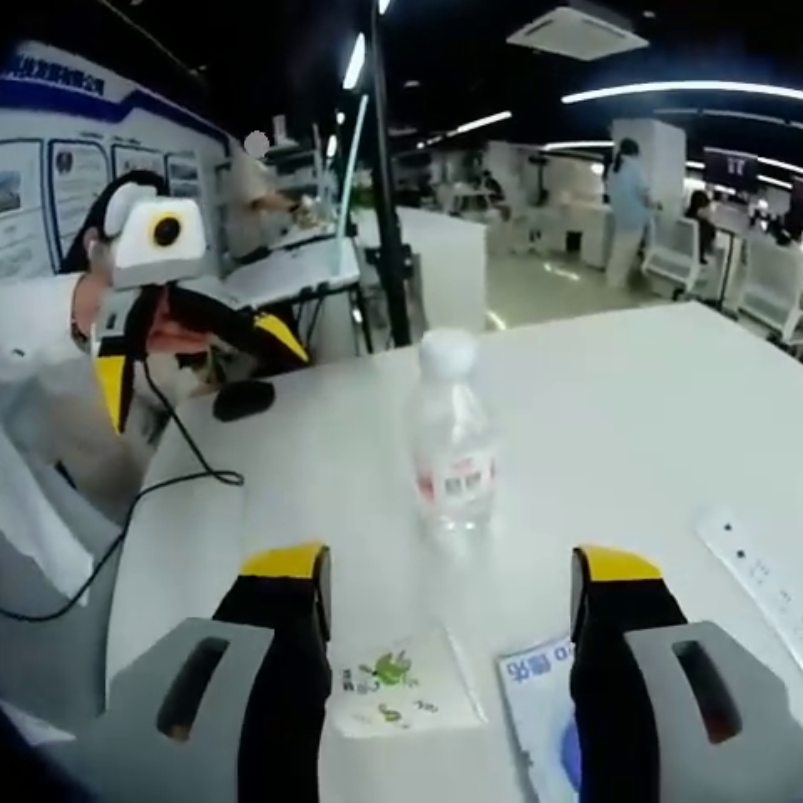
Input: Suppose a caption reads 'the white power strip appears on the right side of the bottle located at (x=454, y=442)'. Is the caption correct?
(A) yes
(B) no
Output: (A) yes
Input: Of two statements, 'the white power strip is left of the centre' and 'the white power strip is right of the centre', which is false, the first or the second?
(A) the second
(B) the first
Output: (B) the first
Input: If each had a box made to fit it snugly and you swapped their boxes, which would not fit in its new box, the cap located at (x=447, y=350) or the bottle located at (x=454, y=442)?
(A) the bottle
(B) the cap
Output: (A) the bottle
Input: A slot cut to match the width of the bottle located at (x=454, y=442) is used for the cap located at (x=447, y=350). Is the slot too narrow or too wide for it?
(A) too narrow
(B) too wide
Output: (B) too wide
